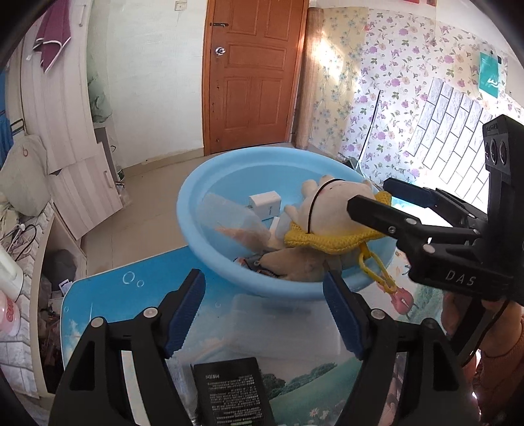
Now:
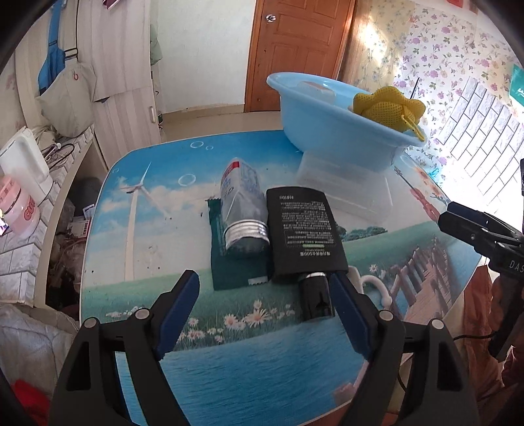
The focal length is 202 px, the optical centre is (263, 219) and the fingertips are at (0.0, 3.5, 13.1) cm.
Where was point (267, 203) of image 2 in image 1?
[195, 381]
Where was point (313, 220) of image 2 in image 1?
[241, 397]
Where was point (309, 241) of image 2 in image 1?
[237, 419]
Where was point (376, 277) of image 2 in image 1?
[313, 424]
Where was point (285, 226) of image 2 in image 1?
[214, 407]
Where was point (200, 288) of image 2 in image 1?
out of view
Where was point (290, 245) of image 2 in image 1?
[220, 424]
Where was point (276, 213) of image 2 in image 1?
[204, 393]
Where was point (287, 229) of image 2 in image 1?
[216, 410]
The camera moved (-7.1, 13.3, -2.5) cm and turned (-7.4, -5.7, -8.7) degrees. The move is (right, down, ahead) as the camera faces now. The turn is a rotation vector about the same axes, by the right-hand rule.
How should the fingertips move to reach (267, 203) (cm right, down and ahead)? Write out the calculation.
In image 1: (195, 381)
Lens distortion: too large to triangulate
Depth ≈ 17.8 cm
Right of the camera = (x − centre x) × depth ÷ focal length = (267 − 263) × 17.8 ÷ 202 = 0.4 cm
Down from the camera = (y − centre y) × depth ÷ focal length = (203 − 219) × 17.8 ÷ 202 = -1.4 cm
Offset = (right, down, depth) − fingertips = (0.4, -1.4, 17.8) − (0.0, 3.5, 13.1) = (0.4, -4.9, 4.7) cm
Would the fingertips close on that exact spot? no
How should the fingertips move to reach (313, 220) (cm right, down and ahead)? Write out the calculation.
In image 1: (241, 397)
Lens distortion: too large to triangulate
Depth ≈ 16.8 cm
Right of the camera = (x − centre x) × depth ÷ focal length = (313 − 263) × 16.8 ÷ 202 = 4.2 cm
Down from the camera = (y − centre y) × depth ÷ focal length = (220 − 219) × 16.8 ÷ 202 = 0.1 cm
Offset = (right, down, depth) − fingertips = (4.2, 0.1, 16.8) − (0.0, 3.5, 13.1) = (4.2, -3.4, 3.7) cm
Would the fingertips close on that exact spot? no
